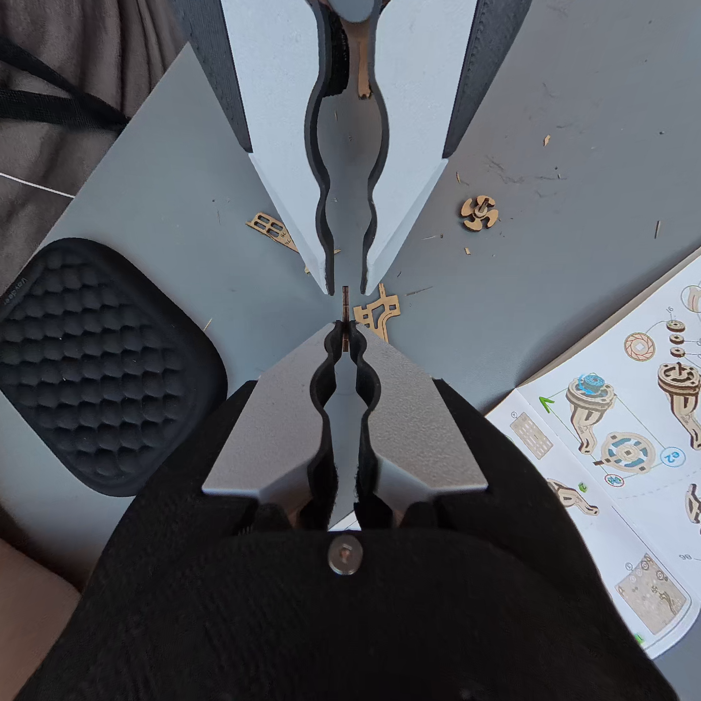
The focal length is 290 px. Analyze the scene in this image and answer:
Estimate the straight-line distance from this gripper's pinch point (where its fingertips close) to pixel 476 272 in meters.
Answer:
0.093

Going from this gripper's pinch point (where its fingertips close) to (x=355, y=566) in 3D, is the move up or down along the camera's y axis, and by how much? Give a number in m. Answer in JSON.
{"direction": "down", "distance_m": 0.050}

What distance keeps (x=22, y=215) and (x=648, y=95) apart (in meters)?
0.424

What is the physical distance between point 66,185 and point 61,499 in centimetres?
23.7

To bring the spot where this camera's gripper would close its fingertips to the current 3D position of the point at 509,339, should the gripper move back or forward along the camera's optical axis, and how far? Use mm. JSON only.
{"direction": "forward", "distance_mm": 25}

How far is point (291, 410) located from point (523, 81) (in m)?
0.248

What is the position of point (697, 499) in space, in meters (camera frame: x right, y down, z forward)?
(0.171, 0.073, 0.145)

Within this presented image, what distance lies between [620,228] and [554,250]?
0.124ft

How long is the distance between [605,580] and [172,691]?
211 millimetres

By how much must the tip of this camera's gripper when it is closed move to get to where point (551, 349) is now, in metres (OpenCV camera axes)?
(0.120, 0.013, 0.021)

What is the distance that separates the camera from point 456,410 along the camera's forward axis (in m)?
0.084

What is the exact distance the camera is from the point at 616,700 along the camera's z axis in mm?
37

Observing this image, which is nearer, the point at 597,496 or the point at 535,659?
the point at 535,659

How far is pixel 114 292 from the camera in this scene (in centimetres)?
19.6

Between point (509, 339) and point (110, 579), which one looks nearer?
point (110, 579)

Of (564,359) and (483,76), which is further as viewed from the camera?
(564,359)

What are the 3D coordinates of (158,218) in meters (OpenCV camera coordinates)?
(-0.142, -0.097, 0.218)

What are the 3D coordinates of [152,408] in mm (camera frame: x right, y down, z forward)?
(-128, 37, 190)

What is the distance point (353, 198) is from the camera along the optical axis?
0.648ft

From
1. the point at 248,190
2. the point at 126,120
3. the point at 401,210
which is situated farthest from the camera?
the point at 126,120

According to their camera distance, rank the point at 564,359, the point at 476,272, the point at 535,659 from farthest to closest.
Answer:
the point at 476,272 → the point at 564,359 → the point at 535,659

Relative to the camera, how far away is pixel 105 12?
0.203 m

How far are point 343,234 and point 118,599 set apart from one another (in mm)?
193

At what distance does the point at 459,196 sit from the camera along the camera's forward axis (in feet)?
0.615

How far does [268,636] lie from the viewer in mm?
42

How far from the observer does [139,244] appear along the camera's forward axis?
0.718 feet

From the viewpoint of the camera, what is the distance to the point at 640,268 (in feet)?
0.557
